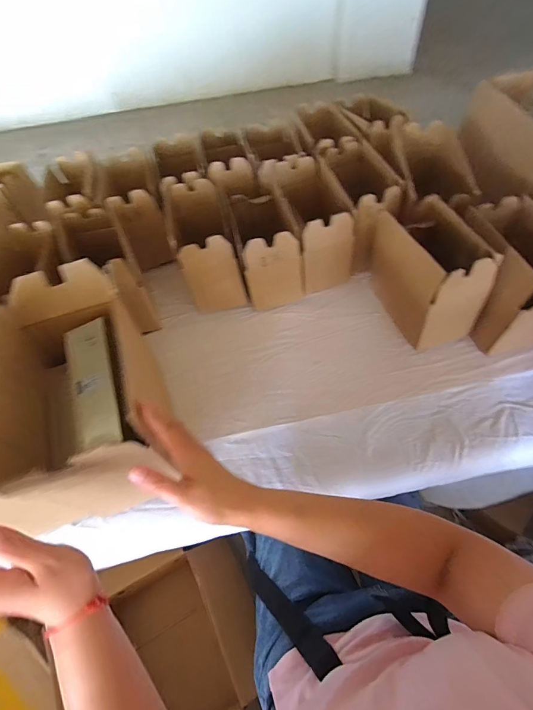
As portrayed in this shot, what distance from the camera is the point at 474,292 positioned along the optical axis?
49.5 cm

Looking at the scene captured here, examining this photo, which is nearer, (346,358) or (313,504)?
(313,504)

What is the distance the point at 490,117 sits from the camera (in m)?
0.649

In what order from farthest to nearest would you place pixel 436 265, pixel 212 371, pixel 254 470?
pixel 212 371 → pixel 254 470 → pixel 436 265

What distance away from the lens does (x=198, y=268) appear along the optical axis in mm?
598

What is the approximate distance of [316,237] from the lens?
0.588 metres

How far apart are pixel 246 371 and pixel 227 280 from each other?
0.556 feet

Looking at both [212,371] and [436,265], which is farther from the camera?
[212,371]

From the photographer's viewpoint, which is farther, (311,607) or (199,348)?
(199,348)

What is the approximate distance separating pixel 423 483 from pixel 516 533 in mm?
758

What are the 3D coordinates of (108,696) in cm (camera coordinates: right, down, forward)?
(-13.1, 28.5, 28.6)

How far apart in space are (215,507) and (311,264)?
45.3cm

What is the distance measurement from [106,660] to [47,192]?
910 mm

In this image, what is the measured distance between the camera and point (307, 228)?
573mm

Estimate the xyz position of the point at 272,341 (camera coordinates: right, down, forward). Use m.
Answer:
(0.013, -0.025, 0.659)

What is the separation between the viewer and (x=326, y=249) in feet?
2.015

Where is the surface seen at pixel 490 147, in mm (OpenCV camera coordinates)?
(426, -395, 656)

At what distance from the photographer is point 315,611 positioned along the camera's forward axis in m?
0.498

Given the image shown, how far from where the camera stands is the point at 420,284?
49.9cm

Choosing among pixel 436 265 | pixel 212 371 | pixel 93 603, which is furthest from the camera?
pixel 212 371

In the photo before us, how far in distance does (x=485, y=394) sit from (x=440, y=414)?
0.280 feet

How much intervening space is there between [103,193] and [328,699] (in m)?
0.799

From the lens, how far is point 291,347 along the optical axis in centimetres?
64.9
